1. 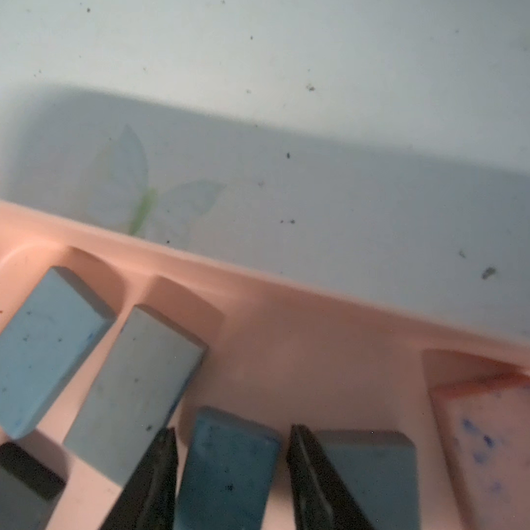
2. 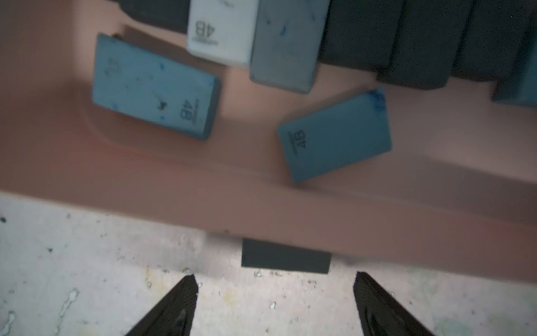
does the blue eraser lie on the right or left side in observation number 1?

left

